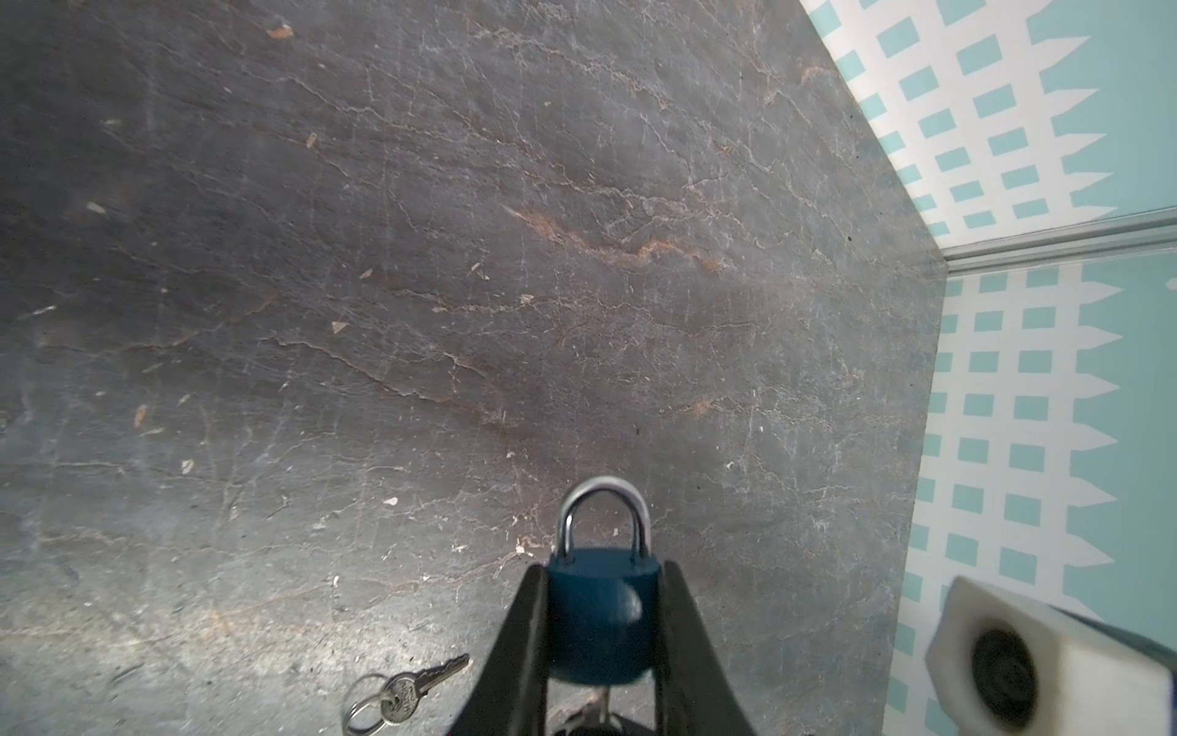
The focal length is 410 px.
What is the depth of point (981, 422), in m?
0.55
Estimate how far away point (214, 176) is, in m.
0.15
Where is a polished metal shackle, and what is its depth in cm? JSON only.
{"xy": [631, 499], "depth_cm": 9.3}
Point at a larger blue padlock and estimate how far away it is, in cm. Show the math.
Location: (602, 581)
Opposite edges: (549, 580), (658, 580)
Apparent size = 658 - 549 = 109 px
Real size ≈ 2.3 cm
Distance = focal length * real size / apparent size = 410 * 2.3 / 109 = 8.7 cm
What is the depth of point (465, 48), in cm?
20.8
